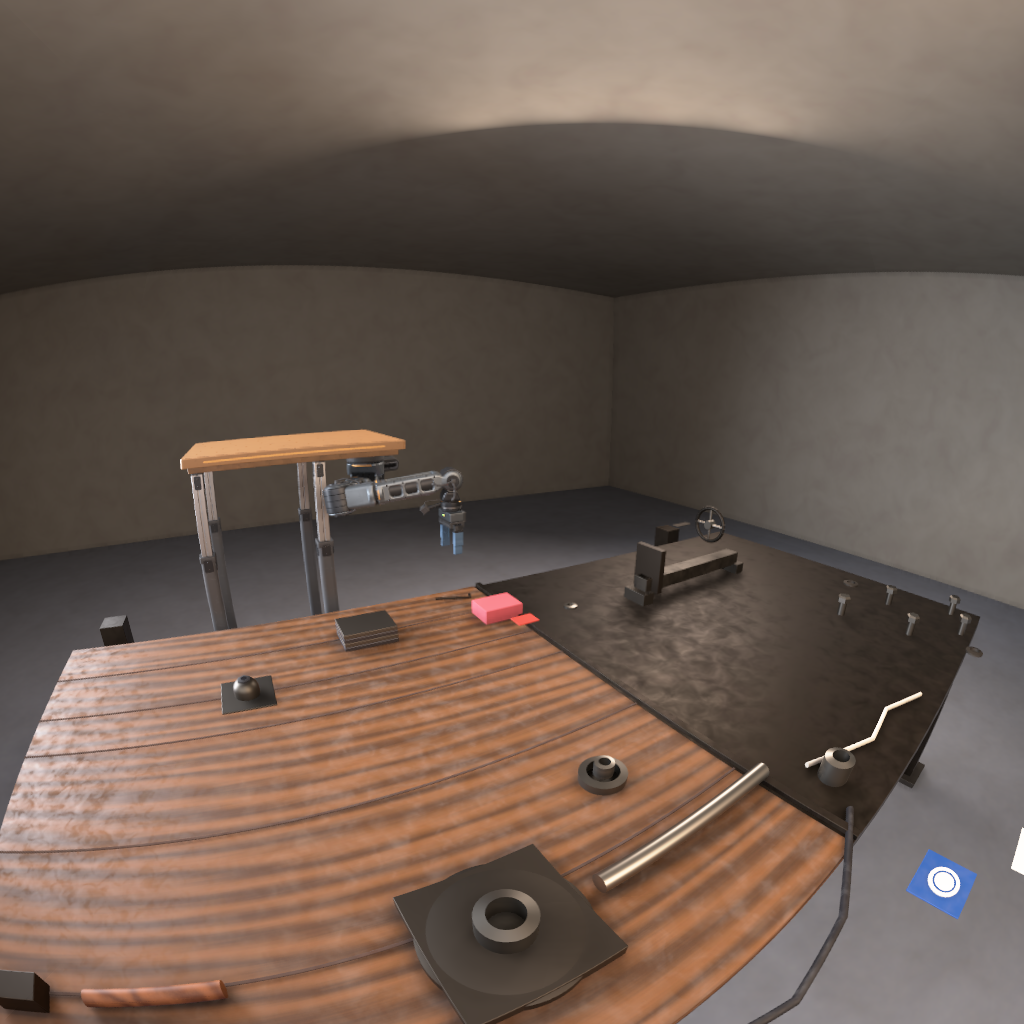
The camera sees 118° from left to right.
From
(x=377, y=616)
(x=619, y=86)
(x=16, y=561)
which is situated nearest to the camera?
(x=377, y=616)

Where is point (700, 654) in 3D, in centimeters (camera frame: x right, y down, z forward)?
(53.4, 40.4, 130.3)

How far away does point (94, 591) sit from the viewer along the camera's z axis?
3185mm

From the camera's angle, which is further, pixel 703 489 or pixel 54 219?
pixel 703 489

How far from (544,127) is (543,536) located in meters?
3.783

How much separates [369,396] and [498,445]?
1.900 meters

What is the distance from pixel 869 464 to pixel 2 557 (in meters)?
9.632

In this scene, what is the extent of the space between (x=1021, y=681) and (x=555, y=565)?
3.847 meters

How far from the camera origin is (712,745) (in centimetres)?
90.7

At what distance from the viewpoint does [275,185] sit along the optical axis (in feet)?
8.684

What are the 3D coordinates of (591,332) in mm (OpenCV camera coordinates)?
(1193, -2693, 7082)

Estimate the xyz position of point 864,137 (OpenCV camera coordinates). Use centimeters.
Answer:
(182.6, -194.0, 159.0)

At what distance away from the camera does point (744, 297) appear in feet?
17.076

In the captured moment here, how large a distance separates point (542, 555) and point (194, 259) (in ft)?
15.319

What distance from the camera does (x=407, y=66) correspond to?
1.533 m

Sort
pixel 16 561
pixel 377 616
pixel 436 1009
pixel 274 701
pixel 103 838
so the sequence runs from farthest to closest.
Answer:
pixel 16 561 → pixel 377 616 → pixel 274 701 → pixel 103 838 → pixel 436 1009

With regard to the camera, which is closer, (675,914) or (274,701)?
(675,914)

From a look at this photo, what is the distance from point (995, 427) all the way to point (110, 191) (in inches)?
283.48

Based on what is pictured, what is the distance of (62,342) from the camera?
359.1 centimetres

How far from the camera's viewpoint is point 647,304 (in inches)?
259.68

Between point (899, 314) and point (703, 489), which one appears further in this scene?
point (703, 489)

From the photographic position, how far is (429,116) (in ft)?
6.605

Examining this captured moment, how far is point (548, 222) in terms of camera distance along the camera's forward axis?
3825 millimetres
